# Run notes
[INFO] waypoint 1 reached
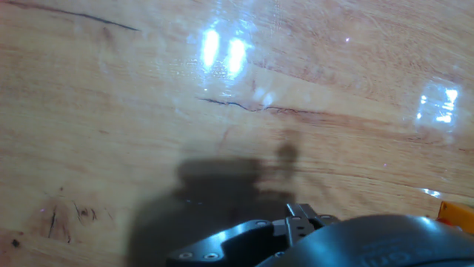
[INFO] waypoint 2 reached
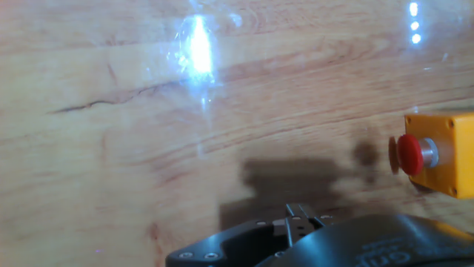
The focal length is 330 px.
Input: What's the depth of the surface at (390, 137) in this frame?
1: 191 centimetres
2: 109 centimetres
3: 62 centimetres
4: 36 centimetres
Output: 4
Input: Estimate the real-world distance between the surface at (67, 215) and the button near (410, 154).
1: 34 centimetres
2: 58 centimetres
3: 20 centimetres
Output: 1
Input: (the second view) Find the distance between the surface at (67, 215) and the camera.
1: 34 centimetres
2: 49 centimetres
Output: 1
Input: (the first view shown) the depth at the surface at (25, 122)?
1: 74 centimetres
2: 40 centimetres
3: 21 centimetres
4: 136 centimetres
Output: 2
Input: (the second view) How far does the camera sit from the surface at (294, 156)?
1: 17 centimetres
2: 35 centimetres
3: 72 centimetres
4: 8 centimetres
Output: 2
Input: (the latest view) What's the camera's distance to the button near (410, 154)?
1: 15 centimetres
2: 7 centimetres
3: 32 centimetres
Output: 3
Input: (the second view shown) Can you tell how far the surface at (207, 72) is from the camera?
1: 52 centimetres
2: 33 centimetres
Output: 2
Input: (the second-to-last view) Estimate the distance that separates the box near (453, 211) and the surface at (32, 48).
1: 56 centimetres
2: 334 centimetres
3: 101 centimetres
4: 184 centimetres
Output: 1
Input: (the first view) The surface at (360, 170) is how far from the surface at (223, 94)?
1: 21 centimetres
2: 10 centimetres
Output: 1
